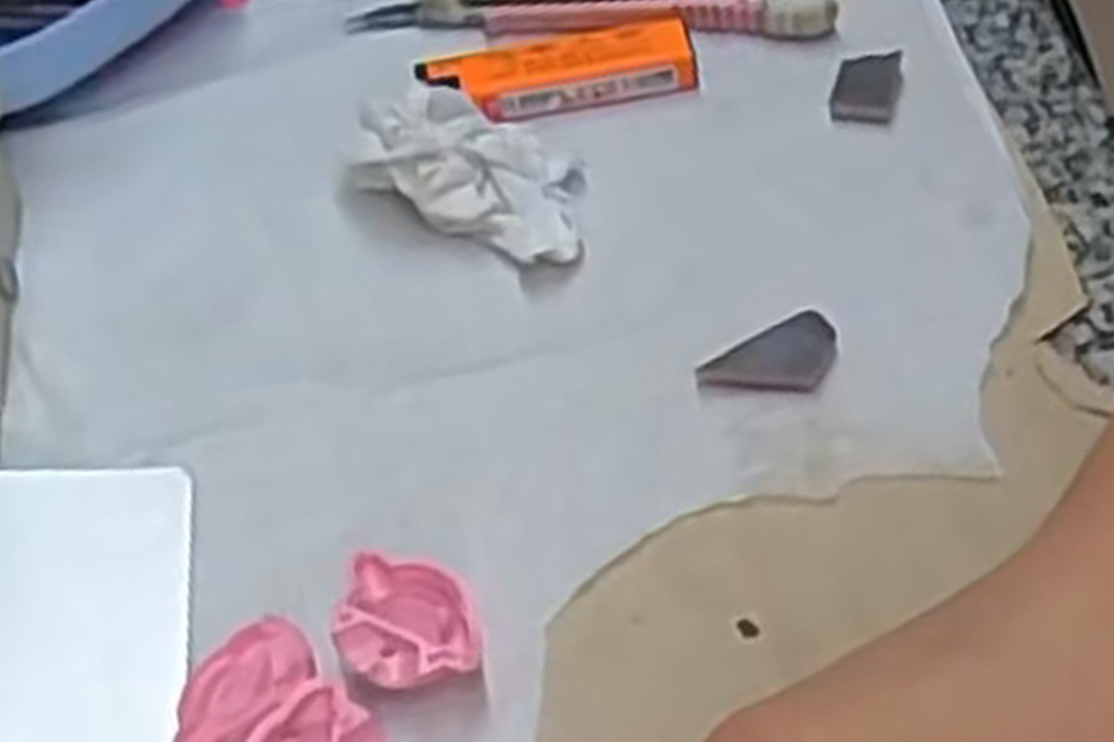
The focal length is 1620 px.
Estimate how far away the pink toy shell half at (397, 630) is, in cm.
34.7
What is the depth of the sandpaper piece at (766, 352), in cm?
39.8
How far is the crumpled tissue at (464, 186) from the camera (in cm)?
44.1
